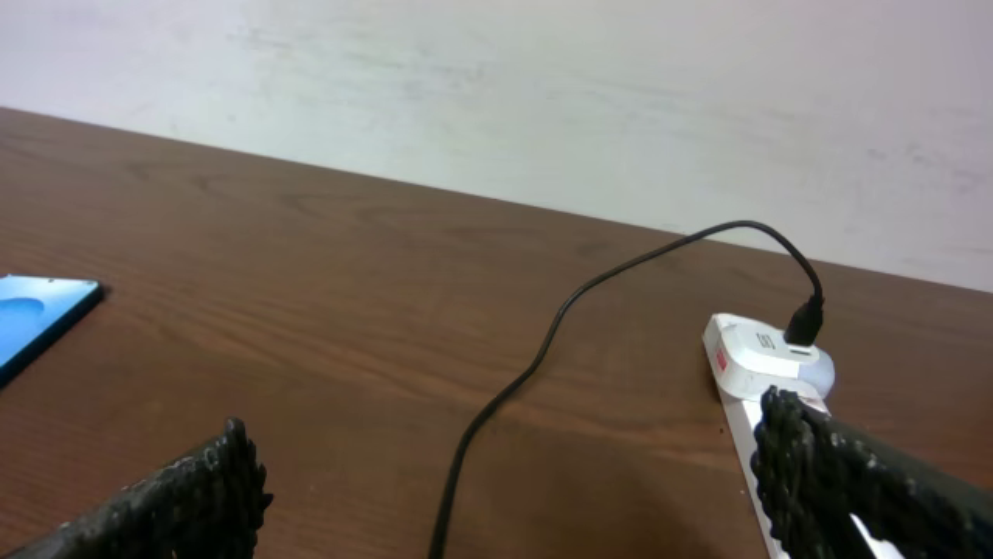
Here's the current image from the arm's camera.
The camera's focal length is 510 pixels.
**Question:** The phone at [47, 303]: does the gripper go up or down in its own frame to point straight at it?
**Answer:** Down

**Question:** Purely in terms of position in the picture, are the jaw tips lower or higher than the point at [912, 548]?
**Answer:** Higher

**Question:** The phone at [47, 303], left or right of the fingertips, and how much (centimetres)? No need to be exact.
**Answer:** Left 32 centimetres

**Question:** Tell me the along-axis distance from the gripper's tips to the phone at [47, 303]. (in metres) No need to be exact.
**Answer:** Approx. 0.24 metres

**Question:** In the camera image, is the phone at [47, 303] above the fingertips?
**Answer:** Yes

